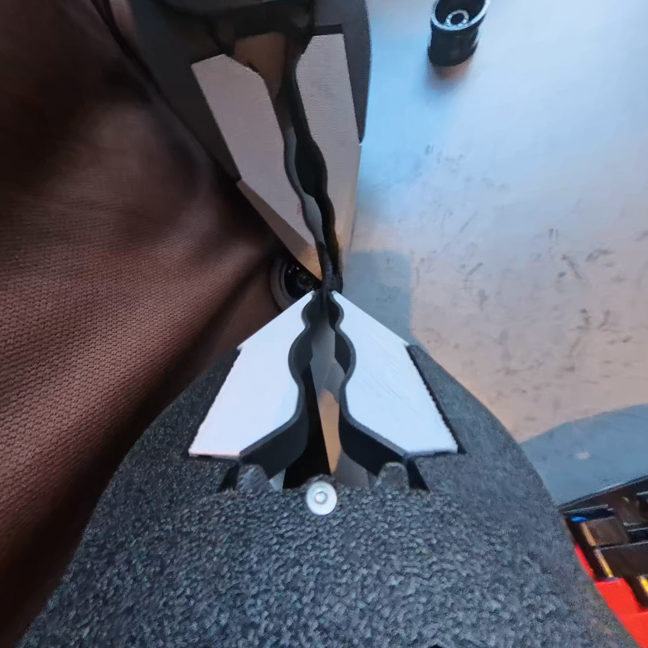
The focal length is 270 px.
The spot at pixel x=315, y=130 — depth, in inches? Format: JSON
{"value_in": 4.8}

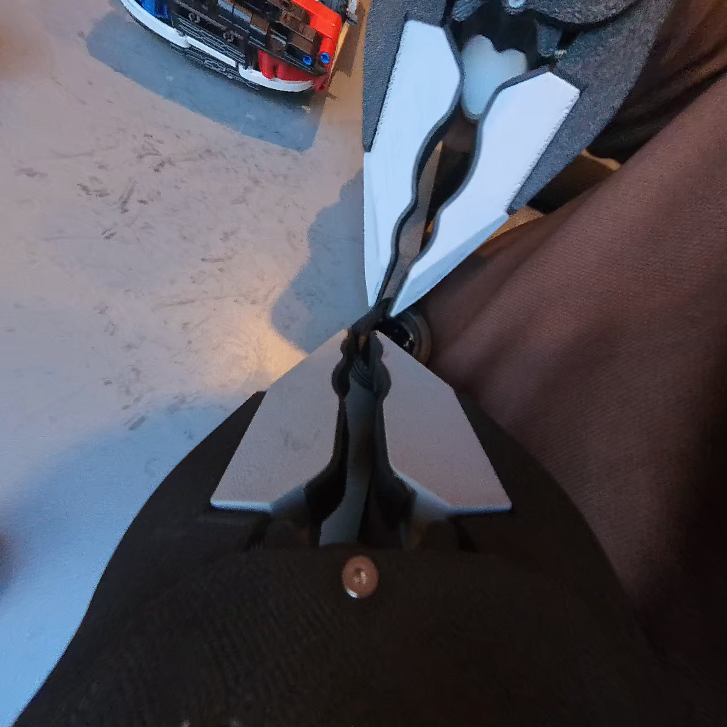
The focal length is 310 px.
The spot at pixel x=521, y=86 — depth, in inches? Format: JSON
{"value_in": 4.1}

